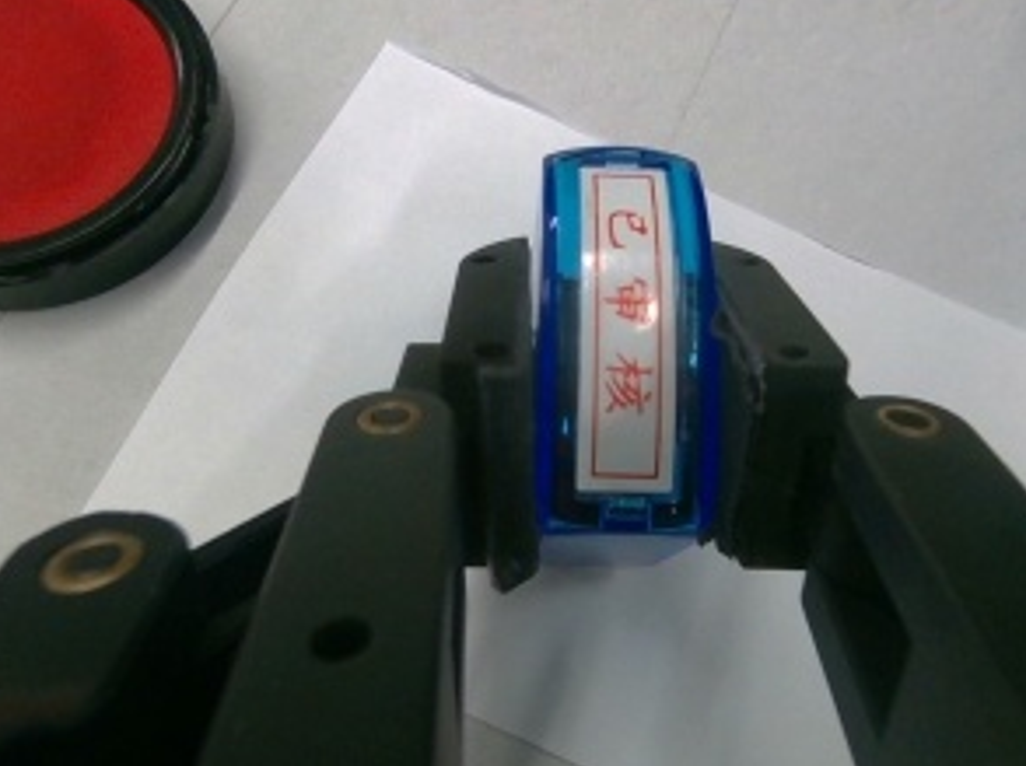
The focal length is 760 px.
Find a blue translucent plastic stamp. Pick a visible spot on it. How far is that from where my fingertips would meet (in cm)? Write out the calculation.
Where the fingertips would meet: at (590, 348), depth ≈ 10.8 cm
Blue translucent plastic stamp: at (625, 351), depth ≈ 9.5 cm
Forward = object depth - fingertip depth = 9.5 - 10.8 = -1.3 cm
Right of the fingertips ≈ 0.4 cm
Down from the fingertips ≈ 0.1 cm
Distance = sqrt(forward^2 + right^2 + down^2) = sqrt((-1.3)^2 + 0.4^2 + 0.1^2) = 1.4 cm
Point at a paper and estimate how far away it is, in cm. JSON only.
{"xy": [642, 666], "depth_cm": 12.4}
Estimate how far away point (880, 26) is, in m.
0.17
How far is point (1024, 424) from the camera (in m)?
0.14
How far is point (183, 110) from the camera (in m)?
0.13
